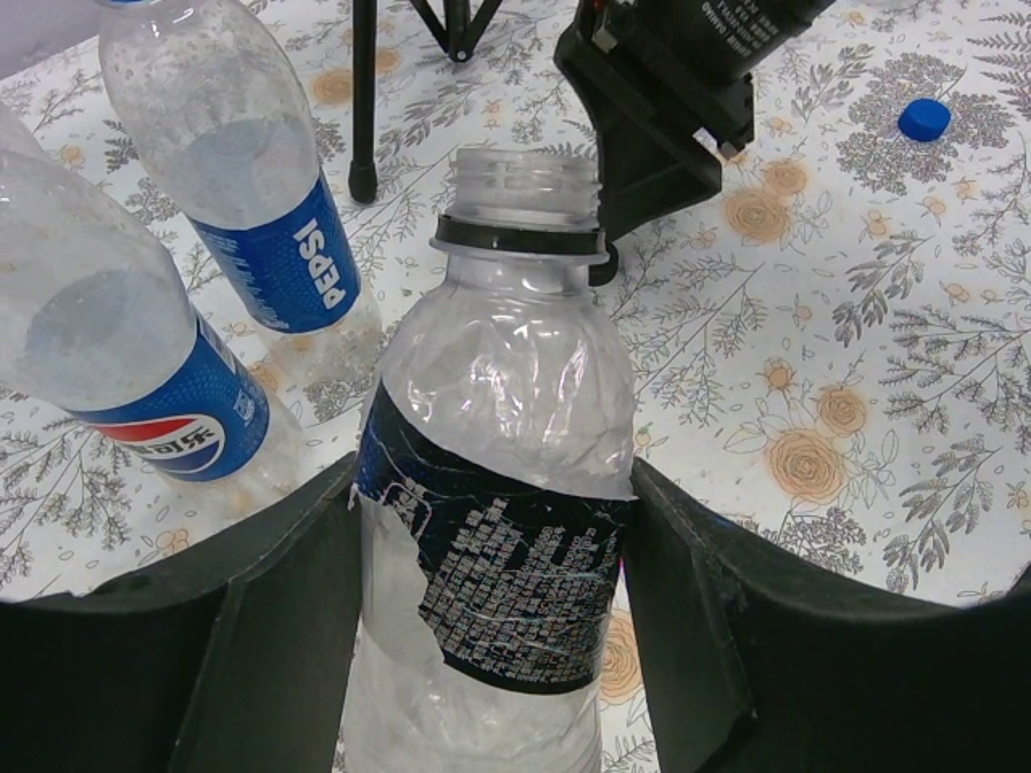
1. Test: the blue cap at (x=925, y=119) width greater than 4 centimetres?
No
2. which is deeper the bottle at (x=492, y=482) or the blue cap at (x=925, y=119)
The blue cap
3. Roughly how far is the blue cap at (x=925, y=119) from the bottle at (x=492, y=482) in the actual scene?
49 centimetres
